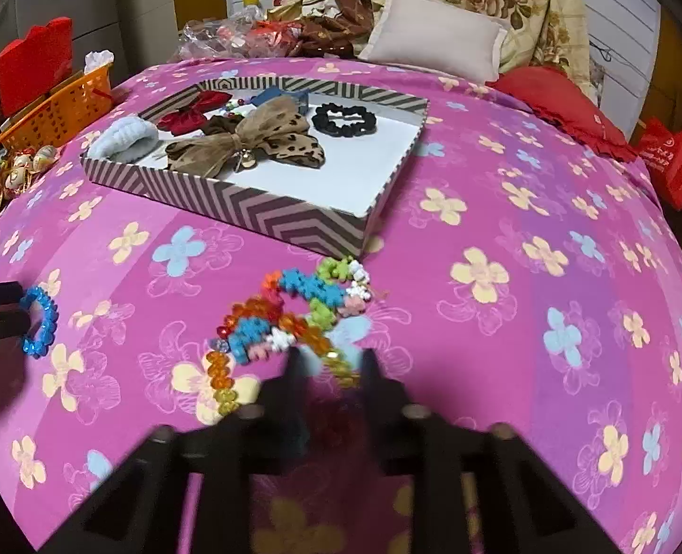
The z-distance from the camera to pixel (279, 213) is 5.9 inches.
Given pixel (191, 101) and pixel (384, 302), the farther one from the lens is pixel (191, 101).
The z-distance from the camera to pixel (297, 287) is 5.6 inches.
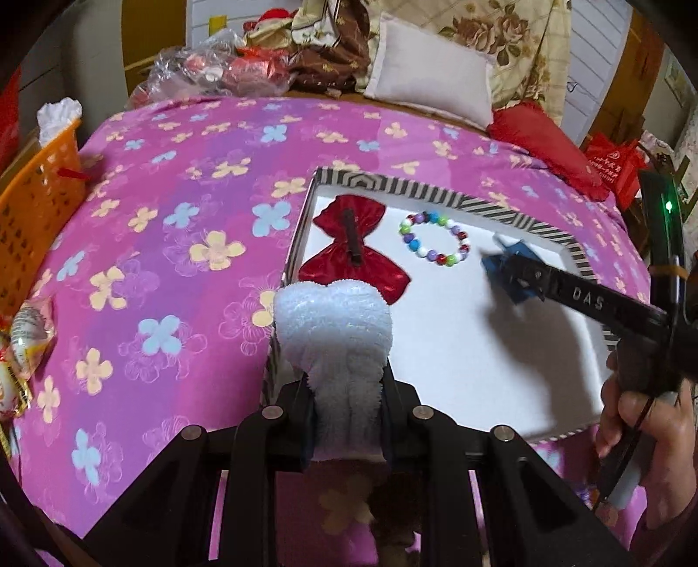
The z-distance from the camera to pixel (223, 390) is 5.8 inches.
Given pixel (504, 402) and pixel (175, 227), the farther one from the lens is pixel (175, 227).
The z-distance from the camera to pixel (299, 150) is 12.1 inches.
